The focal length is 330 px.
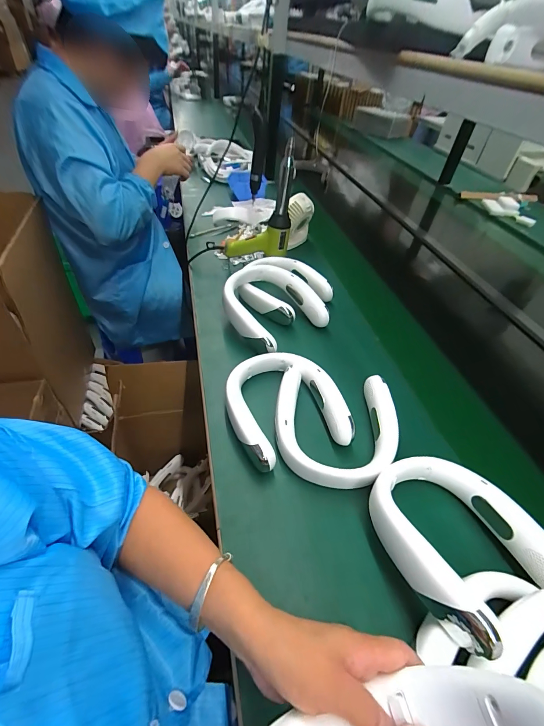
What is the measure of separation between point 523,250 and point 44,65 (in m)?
1.905

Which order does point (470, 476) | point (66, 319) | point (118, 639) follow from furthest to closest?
point (66, 319)
point (470, 476)
point (118, 639)

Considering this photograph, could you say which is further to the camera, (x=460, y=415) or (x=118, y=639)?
(x=460, y=415)

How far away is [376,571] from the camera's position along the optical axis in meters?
0.425

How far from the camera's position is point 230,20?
1.108 metres

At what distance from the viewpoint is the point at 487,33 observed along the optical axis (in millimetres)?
447

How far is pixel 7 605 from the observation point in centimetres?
18.3

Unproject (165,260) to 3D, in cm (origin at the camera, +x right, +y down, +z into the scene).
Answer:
(-33.8, -32.7, 103.7)

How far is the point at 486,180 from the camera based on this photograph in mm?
1524

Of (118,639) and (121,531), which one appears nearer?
(118,639)

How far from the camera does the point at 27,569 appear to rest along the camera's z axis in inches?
7.79

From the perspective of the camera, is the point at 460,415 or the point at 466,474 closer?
the point at 466,474

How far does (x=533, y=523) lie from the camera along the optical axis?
1.346ft

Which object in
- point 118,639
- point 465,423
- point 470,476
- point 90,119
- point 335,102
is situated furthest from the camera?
point 335,102

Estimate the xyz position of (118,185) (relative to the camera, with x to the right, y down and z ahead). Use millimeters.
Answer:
(-348, -402, 739)

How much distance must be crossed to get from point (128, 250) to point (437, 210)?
1342 millimetres

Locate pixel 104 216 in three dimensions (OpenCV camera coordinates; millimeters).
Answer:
(-380, -332, 737)

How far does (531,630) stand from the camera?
334mm

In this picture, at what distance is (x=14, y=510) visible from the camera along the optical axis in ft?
0.619

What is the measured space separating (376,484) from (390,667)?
0.220m

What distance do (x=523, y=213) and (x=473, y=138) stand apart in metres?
0.443

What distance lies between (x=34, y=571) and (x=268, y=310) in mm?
590

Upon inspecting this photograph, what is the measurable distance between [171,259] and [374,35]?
73.1 cm
